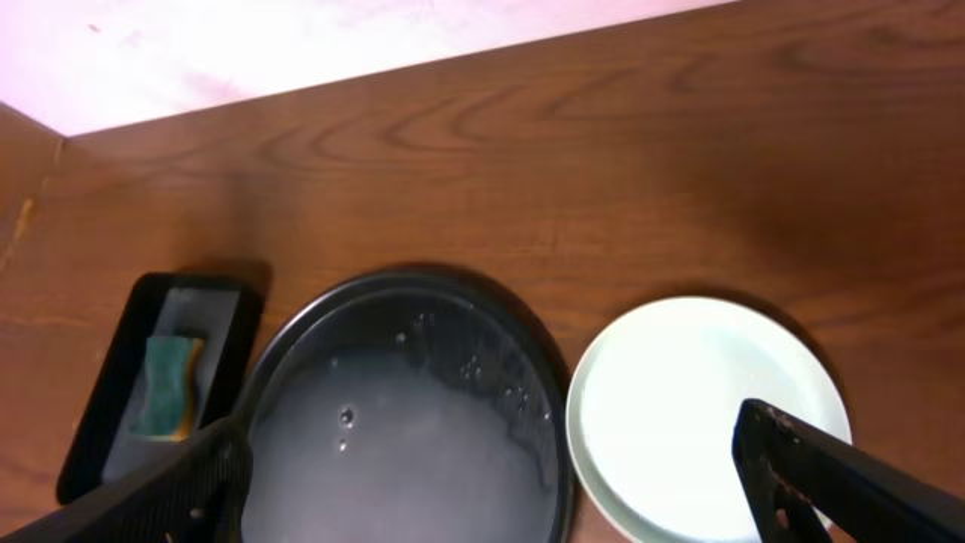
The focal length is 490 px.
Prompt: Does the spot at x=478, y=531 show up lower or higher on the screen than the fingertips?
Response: lower

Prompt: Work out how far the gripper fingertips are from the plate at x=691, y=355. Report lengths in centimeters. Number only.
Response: 33

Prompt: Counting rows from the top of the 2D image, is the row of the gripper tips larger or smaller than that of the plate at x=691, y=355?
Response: larger

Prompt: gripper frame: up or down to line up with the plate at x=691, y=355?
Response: down

